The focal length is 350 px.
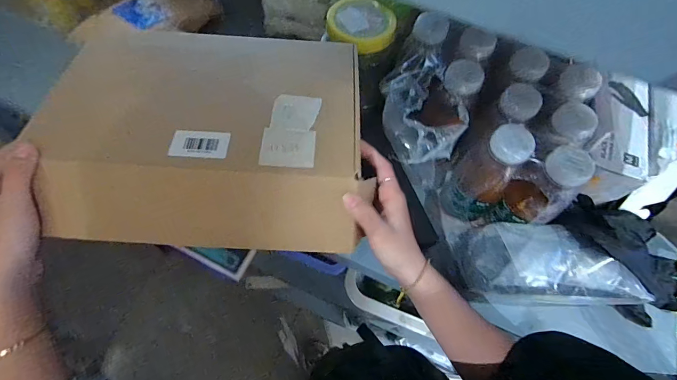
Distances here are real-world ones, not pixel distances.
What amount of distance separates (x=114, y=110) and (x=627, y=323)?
0.611 meters

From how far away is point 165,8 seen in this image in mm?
572

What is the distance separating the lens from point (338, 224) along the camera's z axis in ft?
1.048

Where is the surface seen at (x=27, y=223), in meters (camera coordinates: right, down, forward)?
(-0.260, 0.028, 0.297)

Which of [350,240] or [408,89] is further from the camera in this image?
[408,89]

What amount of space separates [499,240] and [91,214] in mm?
398

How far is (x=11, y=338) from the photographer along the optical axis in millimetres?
280

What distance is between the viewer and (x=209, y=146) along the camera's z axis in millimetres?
320

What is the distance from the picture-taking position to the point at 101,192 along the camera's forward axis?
306 mm

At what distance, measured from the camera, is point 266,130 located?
1.098 ft

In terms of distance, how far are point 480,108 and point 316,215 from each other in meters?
0.237

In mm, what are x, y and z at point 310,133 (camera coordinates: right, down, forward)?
(-27, -54, 338)

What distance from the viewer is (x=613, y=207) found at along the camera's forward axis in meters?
0.420

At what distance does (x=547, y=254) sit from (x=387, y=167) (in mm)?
206

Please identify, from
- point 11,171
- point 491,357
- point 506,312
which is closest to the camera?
point 11,171

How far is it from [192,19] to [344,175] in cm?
44.7

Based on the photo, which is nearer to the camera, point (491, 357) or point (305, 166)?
point (305, 166)

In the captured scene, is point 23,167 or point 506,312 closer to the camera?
point 23,167

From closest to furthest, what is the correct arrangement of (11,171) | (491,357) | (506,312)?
1. (11,171)
2. (491,357)
3. (506,312)

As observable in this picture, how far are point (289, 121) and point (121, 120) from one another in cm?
15.6

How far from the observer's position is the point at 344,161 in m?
0.323

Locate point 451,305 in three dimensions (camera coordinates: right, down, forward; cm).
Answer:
(11.0, 11.3, 34.6)

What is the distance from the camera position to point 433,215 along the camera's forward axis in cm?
49.5
